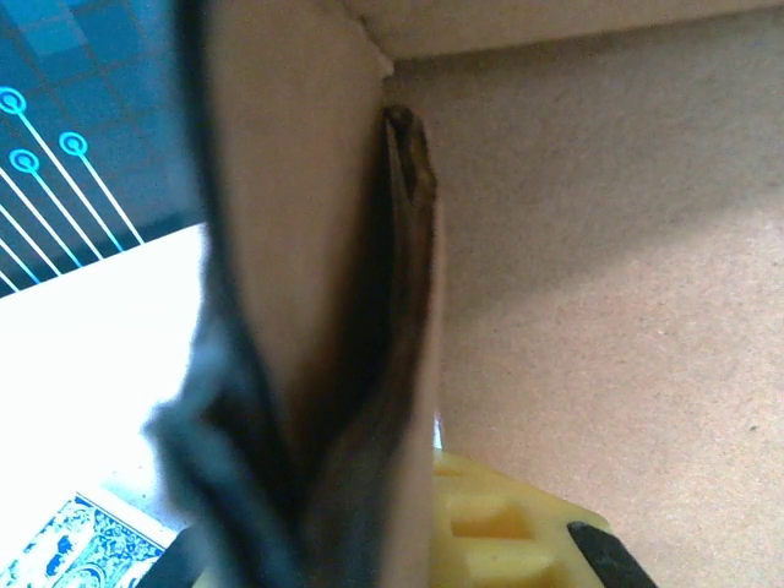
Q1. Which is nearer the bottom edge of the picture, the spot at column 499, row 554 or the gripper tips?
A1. the spot at column 499, row 554

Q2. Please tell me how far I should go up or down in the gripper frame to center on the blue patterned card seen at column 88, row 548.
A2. 10.0 cm down

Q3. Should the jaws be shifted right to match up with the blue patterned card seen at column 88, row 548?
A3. no

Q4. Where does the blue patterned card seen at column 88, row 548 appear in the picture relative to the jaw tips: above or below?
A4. below

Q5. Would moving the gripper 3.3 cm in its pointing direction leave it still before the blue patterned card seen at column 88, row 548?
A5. yes

